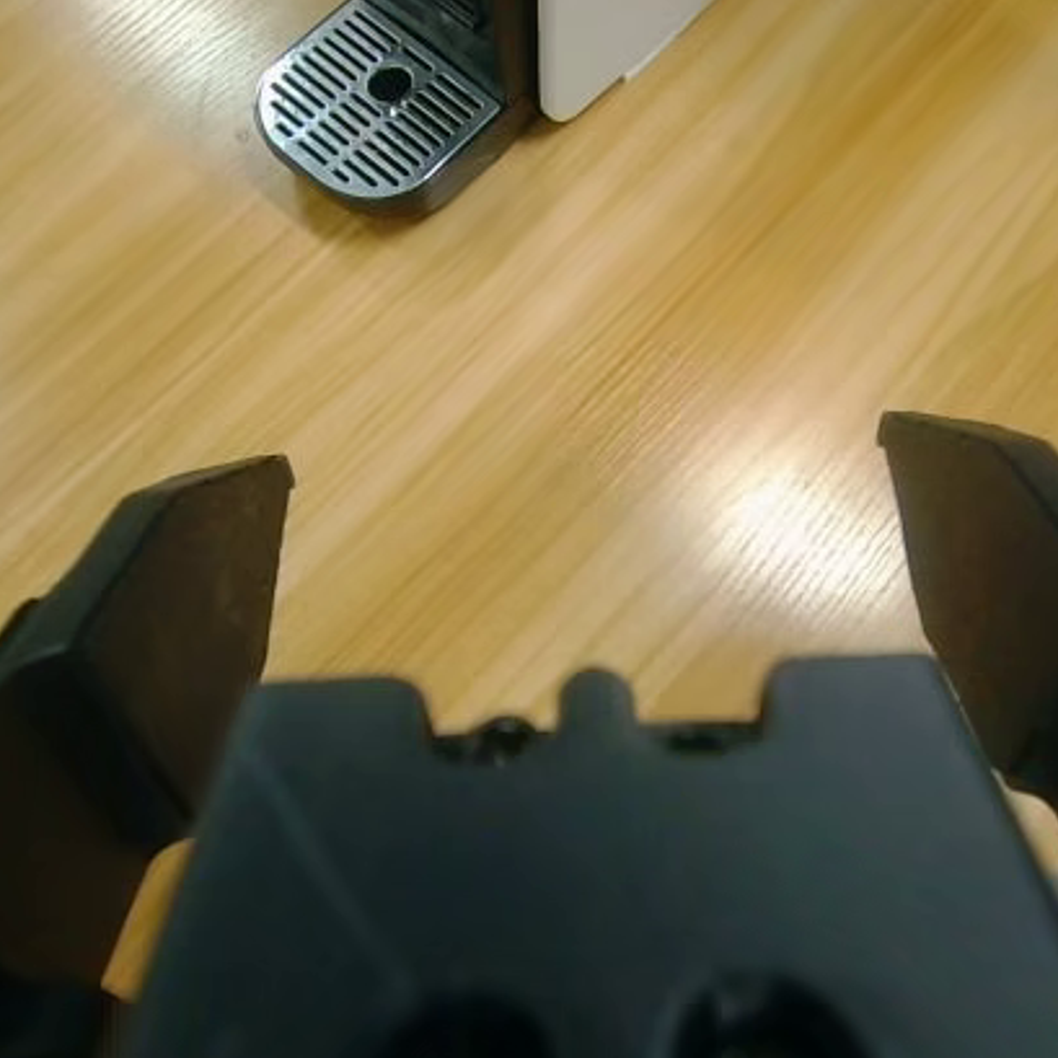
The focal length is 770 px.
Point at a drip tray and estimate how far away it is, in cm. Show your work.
Pixel: (363, 104)
Opposite edges: (287, 54), (446, 167)
Size in pixels = √((446 − 287)² + (167 − 54)²) = 195 px
Real size ≈ 8.2 cm
Depth = focal length × real size / size in pixels = 770 × 8.2 / 195 = 32.4 cm
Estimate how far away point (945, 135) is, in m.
0.352
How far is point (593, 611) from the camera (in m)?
0.293
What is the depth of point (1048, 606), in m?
0.084
